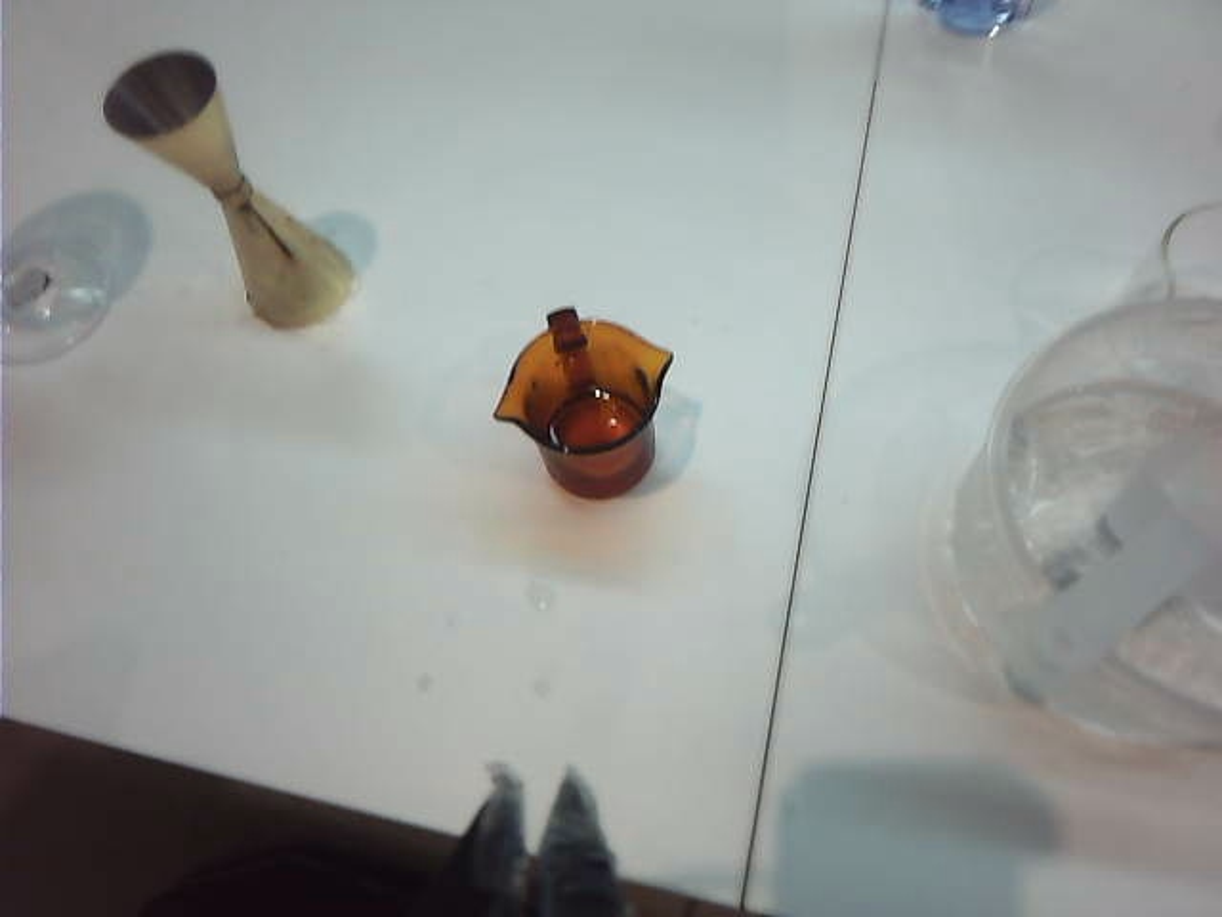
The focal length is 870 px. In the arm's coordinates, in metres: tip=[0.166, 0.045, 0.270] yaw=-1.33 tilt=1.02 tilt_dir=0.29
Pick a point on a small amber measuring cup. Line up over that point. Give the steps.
Small amber measuring cup: at (585, 413)
Spot straight below the gripper: (647, 865)
Offset right in the image ≈ -0.029 m
Offset up in the image ≈ 0.180 m
Image right, in the arm's axes = (cos(yaw), sin(yaw)) = (cos(-1.33), sin(-1.33)) = (0.238, -0.971)
Image up, in the arm's axes = (-sin(yaw), cos(yaw)) = (0.971, 0.238)
Move = offset right × image right + offset up × image up = -0.029 × (0.238, -0.971) + 0.180 × (0.971, 0.238) = (0.168, 0.071) m
Goal = tip + move = (0.166, 0.045) + (0.168, 0.071) = (0.334, 0.116) m
Distance to move = √(0.168² + 0.071²) = 0.182 m
Lined up before moving (within 0.02 m)? 0.182 ≥ 0.02, so no
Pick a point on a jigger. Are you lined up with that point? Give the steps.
Jigger: at (230, 201)
Spot straight below the gripper: (647, 865)
Offset right in the image ≈ -0.175 m
Offset up in the image ≈ 0.248 m
Image right, in the arm's axes = (cos(yaw), sin(yaw)) = (cos(-1.33), sin(-1.33)) = (0.238, -0.971)
Image up, in the arm's axes = (-sin(yaw), cos(yaw)) = (0.971, 0.238)
Move = offset right × image right + offset up × image up = -0.175 × (0.238, -0.971) + 0.248 × (0.971, 0.238) = (0.199, 0.229) m
Goal = tip + move = (0.166, 0.045) + (0.199, 0.229) = (0.365, 0.274) m
Distance to move = √(0.199² + 0.229²) = 0.303 m
Lined up (within 0.02 m)? 0.303 ≥ 0.02, so no
